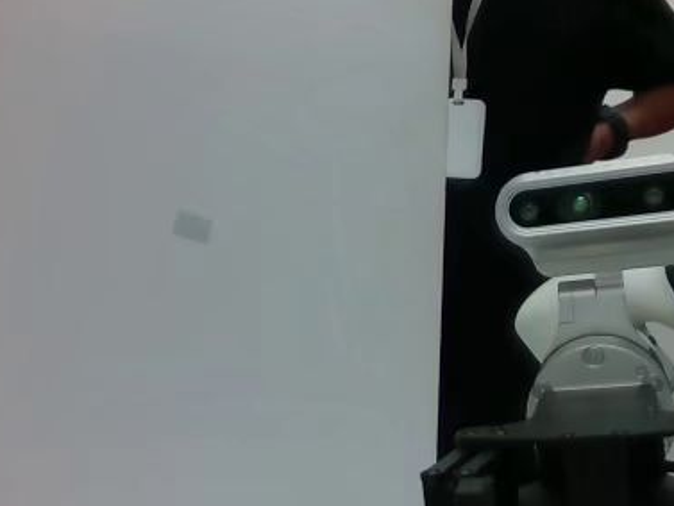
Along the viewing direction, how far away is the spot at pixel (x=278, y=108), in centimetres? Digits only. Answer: 85.9
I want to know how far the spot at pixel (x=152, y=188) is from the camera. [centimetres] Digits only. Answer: 86.9
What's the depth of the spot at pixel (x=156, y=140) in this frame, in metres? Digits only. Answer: 0.866
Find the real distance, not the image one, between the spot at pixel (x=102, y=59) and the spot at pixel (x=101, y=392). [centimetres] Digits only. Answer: 26.6
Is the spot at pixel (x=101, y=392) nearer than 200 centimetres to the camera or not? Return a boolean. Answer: True
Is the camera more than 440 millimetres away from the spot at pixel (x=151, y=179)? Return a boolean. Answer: True
